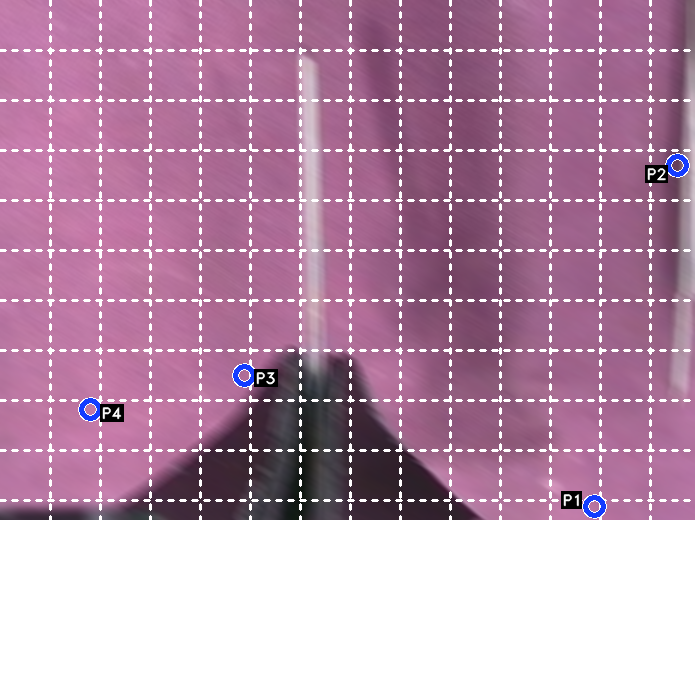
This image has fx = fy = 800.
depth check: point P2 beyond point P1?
nope
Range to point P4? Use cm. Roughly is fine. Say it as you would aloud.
twenty-one centimetres
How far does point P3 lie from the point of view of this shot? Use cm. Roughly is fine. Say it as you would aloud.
twenty centimetres
